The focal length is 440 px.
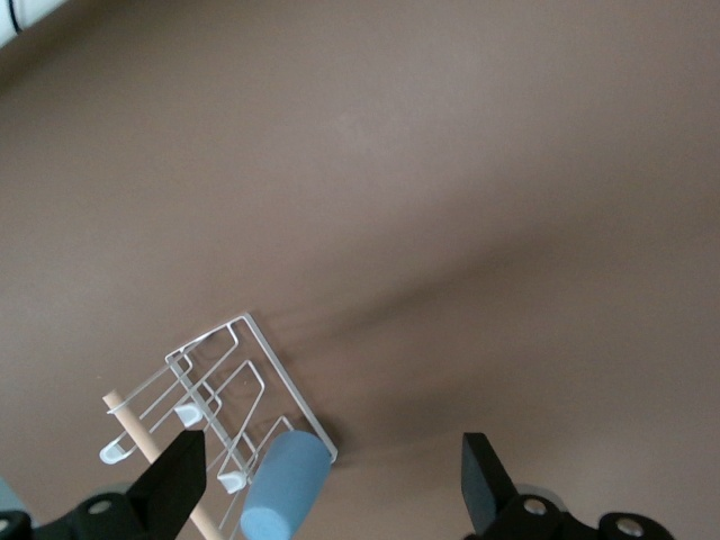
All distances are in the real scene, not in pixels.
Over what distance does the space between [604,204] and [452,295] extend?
0.180 metres

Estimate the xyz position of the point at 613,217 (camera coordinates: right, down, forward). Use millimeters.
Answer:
(256, -59, 444)

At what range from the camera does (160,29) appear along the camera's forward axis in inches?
17.83

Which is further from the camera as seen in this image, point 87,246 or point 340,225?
point 87,246

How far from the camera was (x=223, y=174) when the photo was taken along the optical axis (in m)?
0.487

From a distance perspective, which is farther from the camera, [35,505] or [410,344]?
[35,505]

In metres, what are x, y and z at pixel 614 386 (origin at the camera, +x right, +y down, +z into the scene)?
(0.287, 0.127, 0.493)

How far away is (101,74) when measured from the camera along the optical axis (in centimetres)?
47.4

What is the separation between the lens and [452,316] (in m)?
0.496

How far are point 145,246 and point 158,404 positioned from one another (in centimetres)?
21.8

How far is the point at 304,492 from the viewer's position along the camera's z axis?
446 mm

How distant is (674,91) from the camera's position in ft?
1.331

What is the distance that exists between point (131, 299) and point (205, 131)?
236mm

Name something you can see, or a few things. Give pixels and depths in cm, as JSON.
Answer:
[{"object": "cup", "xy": [285, 486], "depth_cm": 43.7}, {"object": "rack", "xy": [253, 389], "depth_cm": 56.1}]

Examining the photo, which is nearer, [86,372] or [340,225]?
[340,225]

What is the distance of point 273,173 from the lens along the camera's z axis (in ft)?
1.571

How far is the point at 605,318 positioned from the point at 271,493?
15.55 inches

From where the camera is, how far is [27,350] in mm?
594
